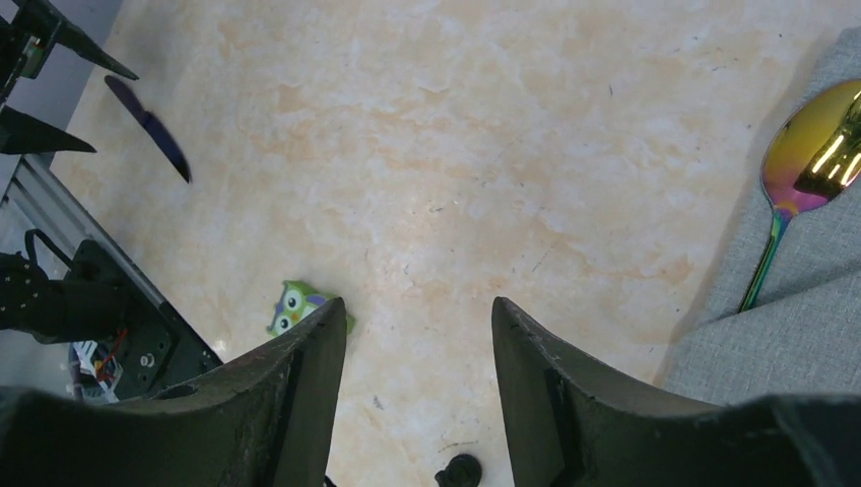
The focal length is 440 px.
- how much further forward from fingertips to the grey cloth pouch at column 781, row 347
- Approx. 0.9 in
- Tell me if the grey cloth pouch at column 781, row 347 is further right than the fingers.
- Yes
